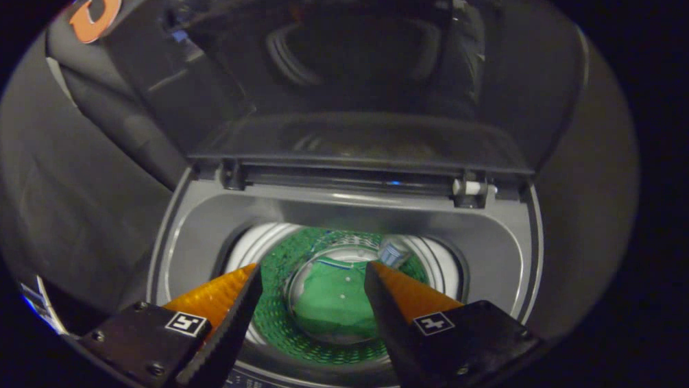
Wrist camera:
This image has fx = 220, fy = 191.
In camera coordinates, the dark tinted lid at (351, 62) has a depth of 12.1 cm.
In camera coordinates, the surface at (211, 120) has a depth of 17.6 cm.
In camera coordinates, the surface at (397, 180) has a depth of 17.6 cm.
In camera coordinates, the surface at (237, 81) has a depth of 14.1 cm.
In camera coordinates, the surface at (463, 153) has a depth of 15.4 cm.
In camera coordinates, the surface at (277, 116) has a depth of 16.9 cm.
